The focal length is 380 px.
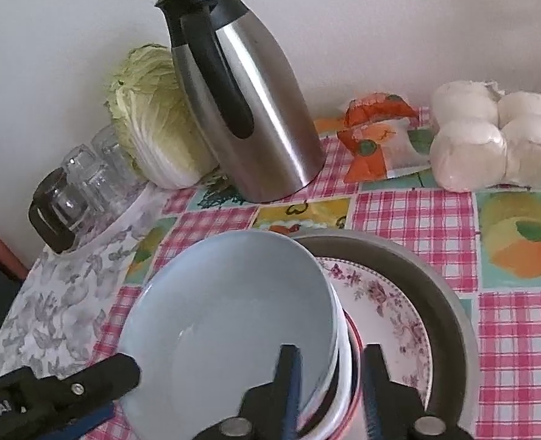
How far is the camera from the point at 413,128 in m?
0.435

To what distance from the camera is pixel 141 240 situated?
20.22 inches

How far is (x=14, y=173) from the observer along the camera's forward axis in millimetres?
952

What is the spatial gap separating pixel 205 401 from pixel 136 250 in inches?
15.36

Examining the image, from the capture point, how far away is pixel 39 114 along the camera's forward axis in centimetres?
74.6

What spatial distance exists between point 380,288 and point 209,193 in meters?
0.330

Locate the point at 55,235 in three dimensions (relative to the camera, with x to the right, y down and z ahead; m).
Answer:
(-0.367, 0.016, 0.561)

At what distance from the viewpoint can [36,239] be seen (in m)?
1.217

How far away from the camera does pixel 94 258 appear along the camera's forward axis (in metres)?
0.544

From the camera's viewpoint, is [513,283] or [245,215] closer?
[513,283]

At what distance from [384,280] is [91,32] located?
2.109 ft

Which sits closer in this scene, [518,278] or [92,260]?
[518,278]

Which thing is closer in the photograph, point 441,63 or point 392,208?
point 392,208

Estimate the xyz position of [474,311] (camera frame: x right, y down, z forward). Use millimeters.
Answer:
(159, 70, 254)

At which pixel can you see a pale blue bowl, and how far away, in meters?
(231, 329), 0.156 meters

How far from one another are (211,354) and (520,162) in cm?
31.2

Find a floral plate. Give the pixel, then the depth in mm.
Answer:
(389, 317), 241 mm

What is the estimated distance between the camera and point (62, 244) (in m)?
0.573

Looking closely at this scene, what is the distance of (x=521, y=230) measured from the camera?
28.0cm

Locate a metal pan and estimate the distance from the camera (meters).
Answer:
(450, 329), 0.204 meters
